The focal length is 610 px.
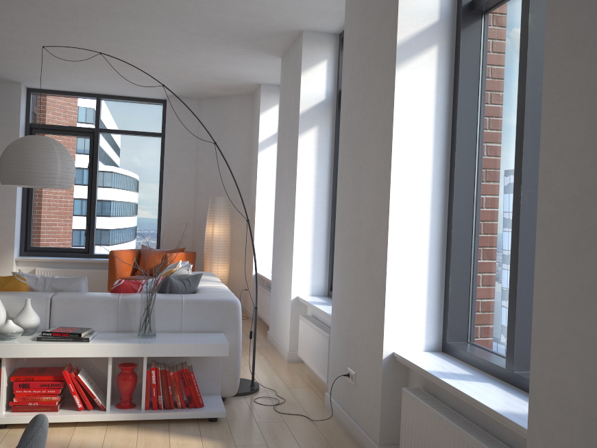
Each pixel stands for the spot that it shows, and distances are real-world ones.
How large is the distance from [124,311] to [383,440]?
1.85 meters

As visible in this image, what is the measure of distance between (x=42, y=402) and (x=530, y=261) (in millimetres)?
2848

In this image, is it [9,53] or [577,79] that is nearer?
[577,79]

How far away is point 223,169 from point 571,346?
7149mm

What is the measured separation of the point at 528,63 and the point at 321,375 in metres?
2.78

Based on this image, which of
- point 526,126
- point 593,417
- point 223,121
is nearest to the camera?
point 593,417

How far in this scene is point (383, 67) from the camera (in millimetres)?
3420

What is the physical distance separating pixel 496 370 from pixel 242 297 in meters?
5.84

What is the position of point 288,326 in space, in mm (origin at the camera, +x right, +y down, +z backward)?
(-94, 939, -5557)

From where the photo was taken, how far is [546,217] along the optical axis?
1925mm

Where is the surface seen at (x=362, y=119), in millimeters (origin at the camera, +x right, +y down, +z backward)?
(396, -645, -3735)

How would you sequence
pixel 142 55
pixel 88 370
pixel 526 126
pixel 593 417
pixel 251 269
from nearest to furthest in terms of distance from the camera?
pixel 593 417 < pixel 526 126 < pixel 88 370 < pixel 142 55 < pixel 251 269

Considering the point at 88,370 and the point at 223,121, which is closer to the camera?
the point at 88,370

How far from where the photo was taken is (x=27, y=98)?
8668mm

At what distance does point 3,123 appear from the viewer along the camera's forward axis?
8.29m

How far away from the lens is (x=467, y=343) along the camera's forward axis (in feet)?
10.8

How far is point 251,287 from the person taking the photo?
305 inches

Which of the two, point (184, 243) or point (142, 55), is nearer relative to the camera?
point (142, 55)

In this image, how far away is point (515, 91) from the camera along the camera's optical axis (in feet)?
9.68

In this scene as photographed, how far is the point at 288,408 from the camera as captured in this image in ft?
13.6

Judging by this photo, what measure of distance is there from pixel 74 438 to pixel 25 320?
2.59ft

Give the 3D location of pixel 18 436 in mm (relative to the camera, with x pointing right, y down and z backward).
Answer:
(-1572, 1191, -3419)

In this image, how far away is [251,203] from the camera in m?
8.11
